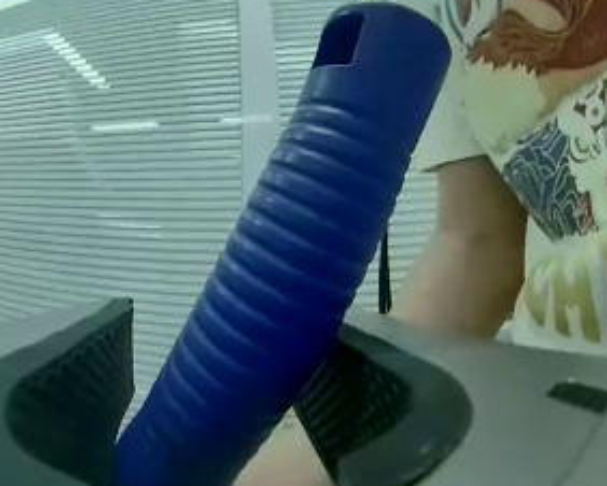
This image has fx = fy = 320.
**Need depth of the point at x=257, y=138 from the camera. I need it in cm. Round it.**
About 69 centimeters.

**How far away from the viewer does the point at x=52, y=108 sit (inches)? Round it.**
26 inches from the camera.

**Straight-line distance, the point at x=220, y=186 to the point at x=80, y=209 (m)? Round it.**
They're about 0.36 meters apart.

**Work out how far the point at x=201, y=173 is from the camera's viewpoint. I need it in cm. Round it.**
It's about 70 centimeters away.

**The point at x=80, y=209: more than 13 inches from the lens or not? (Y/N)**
Y

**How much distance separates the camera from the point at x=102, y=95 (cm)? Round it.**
Maybe 67 centimeters.

